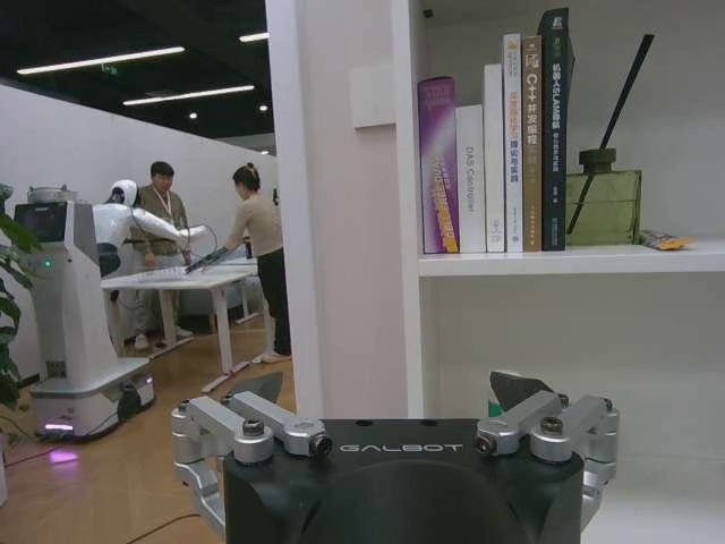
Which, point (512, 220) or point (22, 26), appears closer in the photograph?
point (512, 220)

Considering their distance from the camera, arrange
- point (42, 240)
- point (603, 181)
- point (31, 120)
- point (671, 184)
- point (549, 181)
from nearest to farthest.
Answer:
point (549, 181)
point (603, 181)
point (671, 184)
point (42, 240)
point (31, 120)

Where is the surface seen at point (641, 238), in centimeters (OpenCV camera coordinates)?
(33.8, -4.6, 53.9)

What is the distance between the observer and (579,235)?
1.839 feet

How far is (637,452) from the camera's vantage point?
0.702 m

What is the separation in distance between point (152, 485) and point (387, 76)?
200.8 cm

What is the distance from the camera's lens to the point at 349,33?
0.714 m

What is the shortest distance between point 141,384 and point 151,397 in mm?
126

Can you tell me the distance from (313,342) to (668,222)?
58.9cm

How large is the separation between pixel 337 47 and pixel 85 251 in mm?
2182

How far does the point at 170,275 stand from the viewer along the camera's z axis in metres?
3.178

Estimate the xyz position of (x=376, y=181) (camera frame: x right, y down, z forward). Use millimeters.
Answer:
(21, -157, 740)

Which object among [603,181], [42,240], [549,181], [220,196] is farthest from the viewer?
[220,196]

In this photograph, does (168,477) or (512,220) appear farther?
(168,477)

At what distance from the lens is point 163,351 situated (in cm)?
378.8

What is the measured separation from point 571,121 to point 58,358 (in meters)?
2.618

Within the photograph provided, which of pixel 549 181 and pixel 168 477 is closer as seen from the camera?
pixel 549 181

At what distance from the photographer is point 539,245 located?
51.2 cm

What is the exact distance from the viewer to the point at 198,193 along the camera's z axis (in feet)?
16.370

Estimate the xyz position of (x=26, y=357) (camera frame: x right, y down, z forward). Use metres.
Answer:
(-2.465, 0.593, 3.239)

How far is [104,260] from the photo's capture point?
99.54 inches

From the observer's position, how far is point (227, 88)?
5927 millimetres

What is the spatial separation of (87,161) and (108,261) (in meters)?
1.758
